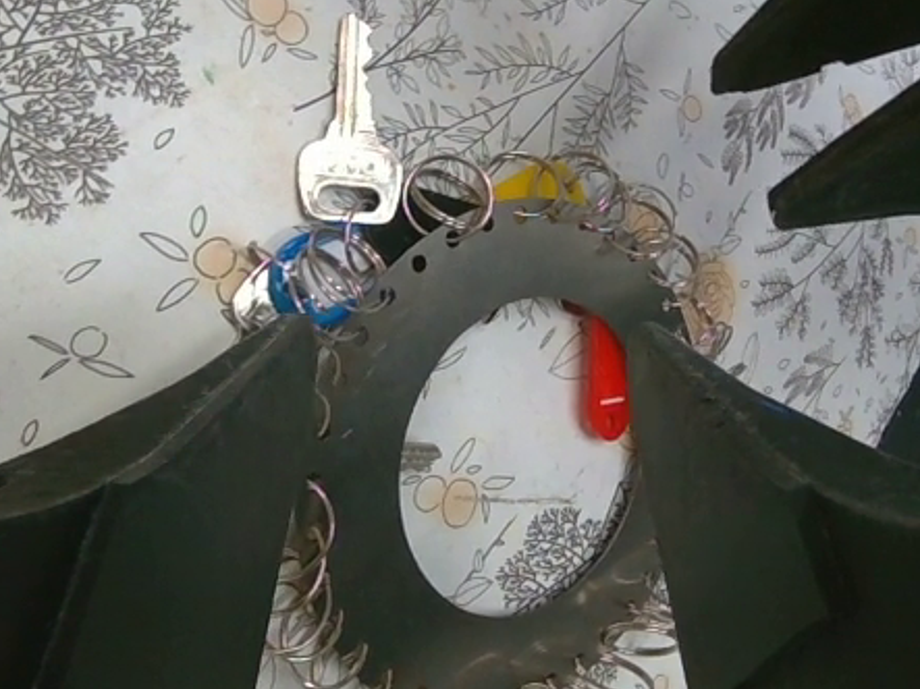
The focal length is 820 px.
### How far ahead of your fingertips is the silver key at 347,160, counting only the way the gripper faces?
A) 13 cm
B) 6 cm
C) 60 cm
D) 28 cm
B

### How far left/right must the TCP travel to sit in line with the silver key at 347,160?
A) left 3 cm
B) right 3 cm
A

